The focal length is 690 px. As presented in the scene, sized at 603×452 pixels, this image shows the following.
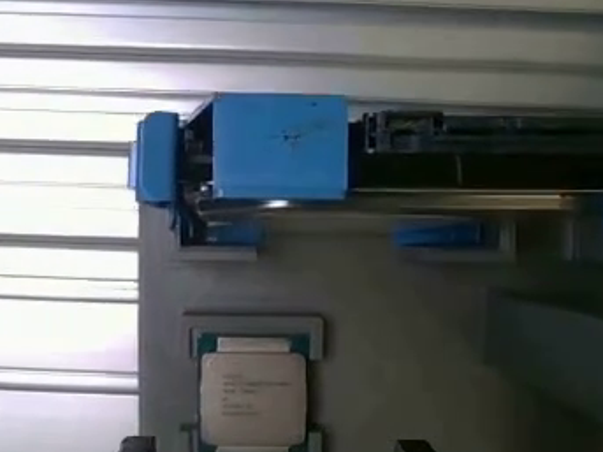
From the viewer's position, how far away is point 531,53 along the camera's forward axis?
30.3 centimetres

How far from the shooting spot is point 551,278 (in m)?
0.297

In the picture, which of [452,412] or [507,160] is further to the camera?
[452,412]

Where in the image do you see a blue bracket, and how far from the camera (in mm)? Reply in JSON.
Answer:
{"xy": [282, 148], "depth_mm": 133}

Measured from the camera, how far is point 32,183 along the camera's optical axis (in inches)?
11.13

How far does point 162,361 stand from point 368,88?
14.2 cm

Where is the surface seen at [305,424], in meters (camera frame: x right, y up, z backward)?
(0.001, -0.079, -0.275)

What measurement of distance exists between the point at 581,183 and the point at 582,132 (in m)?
0.010

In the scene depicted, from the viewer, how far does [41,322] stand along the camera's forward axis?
11.09 inches

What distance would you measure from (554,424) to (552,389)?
0.074 metres

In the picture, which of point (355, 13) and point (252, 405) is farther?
point (355, 13)

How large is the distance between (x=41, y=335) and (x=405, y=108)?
7.12 inches

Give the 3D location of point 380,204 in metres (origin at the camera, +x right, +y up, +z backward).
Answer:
(0.016, 0.004, -0.150)

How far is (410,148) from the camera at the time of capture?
143mm

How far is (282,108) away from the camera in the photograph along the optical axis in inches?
5.28

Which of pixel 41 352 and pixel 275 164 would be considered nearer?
pixel 275 164

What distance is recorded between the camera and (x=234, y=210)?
0.157 metres

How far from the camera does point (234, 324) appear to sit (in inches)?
10.88

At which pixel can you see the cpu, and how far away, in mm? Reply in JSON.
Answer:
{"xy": [255, 396], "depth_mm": 272}
